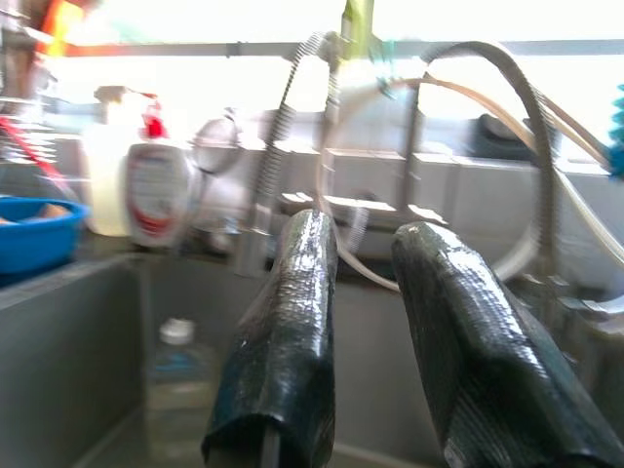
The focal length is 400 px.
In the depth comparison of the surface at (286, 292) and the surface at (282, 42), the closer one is the surface at (286, 292).
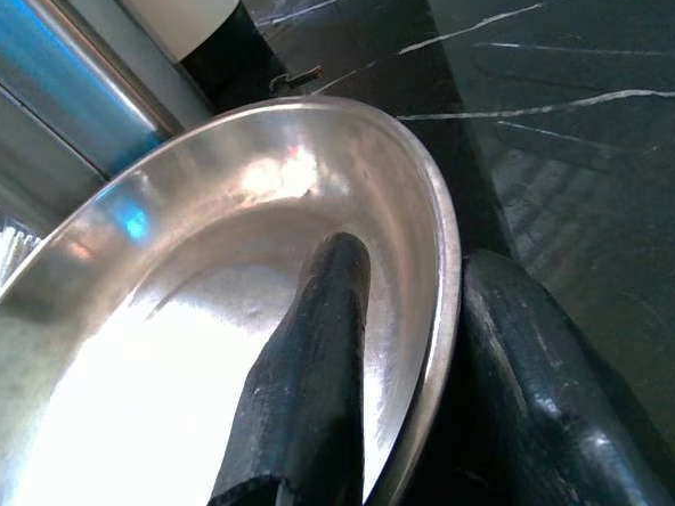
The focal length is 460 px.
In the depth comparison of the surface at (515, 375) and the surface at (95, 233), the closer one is the surface at (515, 375).
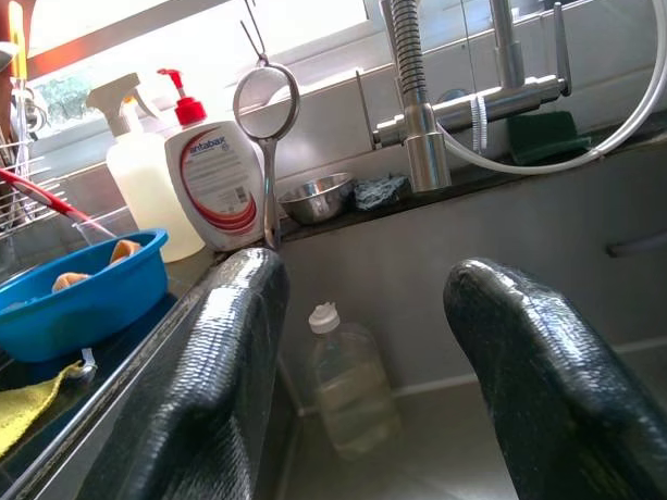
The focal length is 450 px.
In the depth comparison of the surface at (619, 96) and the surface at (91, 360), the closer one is the surface at (91, 360).
